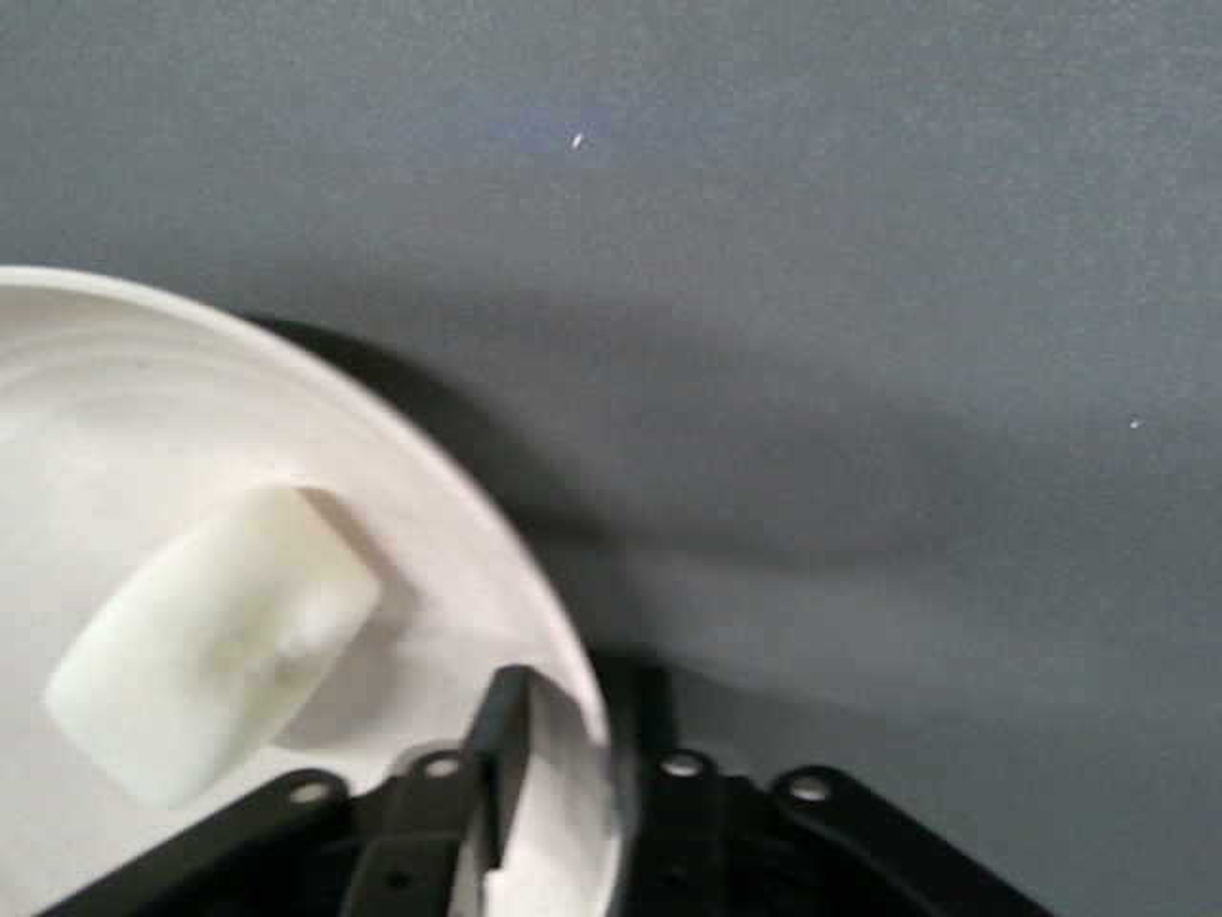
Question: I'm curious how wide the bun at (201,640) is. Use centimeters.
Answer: 4.0 cm

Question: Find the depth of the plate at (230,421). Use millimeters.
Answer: 144 mm

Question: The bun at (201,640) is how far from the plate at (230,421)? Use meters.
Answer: 0.042 m

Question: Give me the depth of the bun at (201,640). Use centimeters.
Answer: 13.6 cm

